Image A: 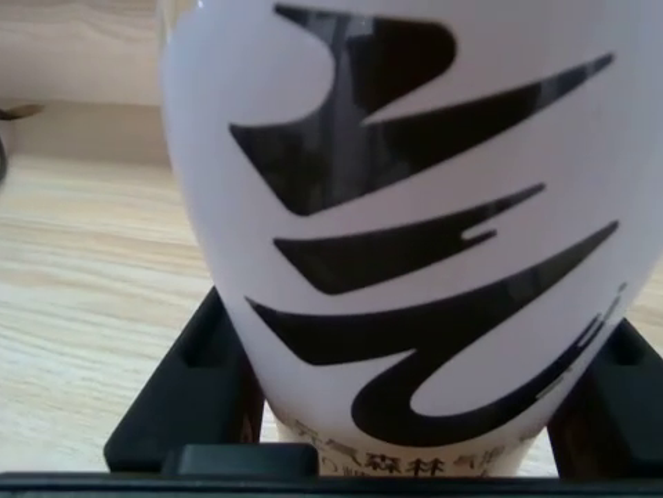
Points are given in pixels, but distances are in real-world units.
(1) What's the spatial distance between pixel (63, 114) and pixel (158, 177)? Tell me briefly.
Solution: The distance is about 0.222 m.
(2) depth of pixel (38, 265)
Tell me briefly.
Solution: Close to 0.293 m.
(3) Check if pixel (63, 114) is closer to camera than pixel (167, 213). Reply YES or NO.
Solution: NO
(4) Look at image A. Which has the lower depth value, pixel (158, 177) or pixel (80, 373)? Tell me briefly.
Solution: pixel (80, 373)
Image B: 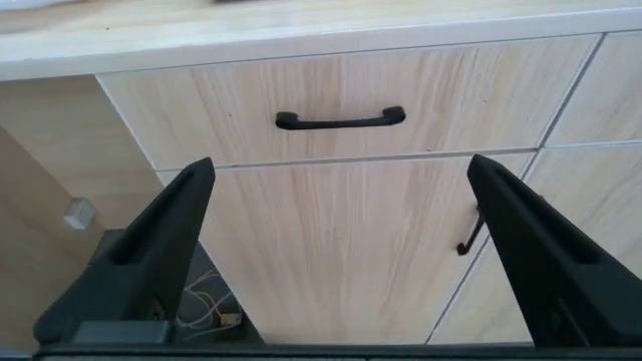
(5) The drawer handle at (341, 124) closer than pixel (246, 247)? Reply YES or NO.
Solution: YES
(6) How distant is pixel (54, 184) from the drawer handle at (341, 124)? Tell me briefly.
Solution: It's about 1.271 m.
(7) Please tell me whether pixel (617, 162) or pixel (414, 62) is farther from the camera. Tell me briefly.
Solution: I'd go with pixel (617, 162).
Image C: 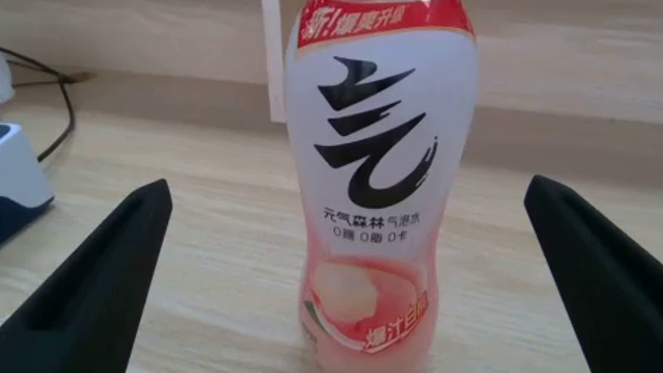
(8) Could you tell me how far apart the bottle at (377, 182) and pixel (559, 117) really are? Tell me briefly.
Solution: My estimate is 0.394 m.
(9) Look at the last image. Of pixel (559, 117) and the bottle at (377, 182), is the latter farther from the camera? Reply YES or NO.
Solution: NO
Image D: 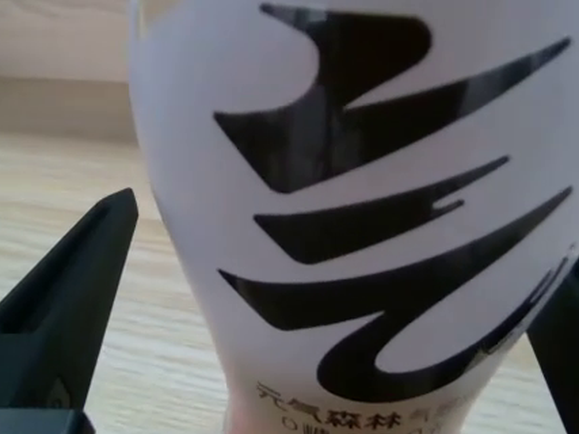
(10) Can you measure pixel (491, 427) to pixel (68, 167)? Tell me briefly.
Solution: Straight line: 0.324 m.
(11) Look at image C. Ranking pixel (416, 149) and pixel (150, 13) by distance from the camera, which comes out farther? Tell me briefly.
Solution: The more distant is pixel (150, 13).
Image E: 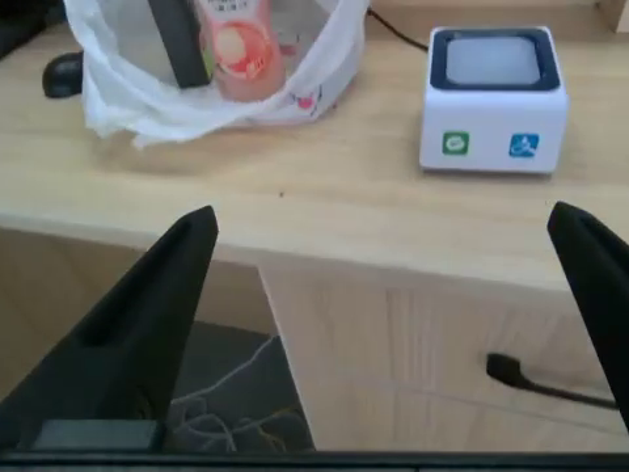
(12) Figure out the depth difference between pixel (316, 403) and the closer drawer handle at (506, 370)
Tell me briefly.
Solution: My estimate is 0.143 m.
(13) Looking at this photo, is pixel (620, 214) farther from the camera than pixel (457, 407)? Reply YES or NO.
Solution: NO
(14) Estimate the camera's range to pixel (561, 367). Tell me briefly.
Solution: 0.264 m or so.
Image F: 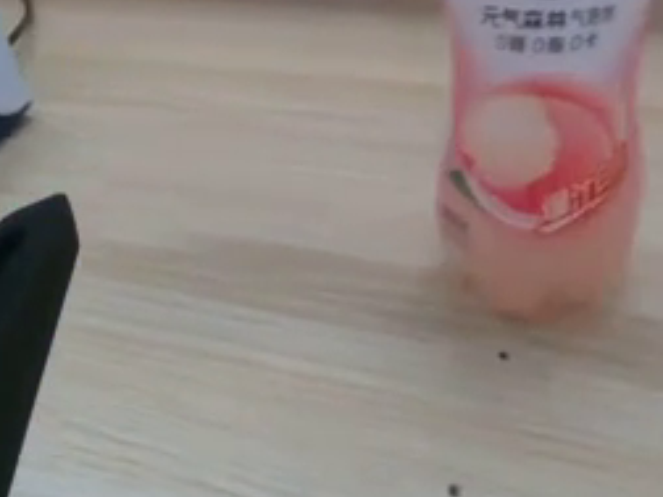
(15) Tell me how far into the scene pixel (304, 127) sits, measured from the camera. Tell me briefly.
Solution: Roughly 0.410 m from the viewpoint.
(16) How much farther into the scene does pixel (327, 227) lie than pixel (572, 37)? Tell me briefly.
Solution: Close to 0.118 m.
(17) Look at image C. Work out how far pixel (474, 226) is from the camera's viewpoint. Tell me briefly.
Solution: I'd estimate 0.328 m.
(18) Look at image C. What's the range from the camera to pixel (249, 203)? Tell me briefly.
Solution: Depth: 0.358 m.
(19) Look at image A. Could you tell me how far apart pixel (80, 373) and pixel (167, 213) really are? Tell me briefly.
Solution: Estimated: 0.138 m.
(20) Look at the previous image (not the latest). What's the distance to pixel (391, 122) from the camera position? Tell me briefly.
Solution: Close to 0.380 m.
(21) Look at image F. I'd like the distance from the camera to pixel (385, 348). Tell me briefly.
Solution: I'd estimate 0.284 m.
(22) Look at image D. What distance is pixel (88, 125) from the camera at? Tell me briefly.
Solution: Its depth is about 0.402 m.
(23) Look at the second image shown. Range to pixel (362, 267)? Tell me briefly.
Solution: Somewhere near 0.604 m.
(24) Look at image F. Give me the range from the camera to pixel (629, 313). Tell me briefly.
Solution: Roughly 0.284 m from the viewpoint.
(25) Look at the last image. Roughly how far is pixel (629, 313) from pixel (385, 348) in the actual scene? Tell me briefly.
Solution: It comes to 0.082 m.
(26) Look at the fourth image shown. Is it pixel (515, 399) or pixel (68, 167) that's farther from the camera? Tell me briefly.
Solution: Pixel (68, 167) is further.
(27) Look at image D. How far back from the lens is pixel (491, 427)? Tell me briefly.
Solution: Roughly 0.171 m.
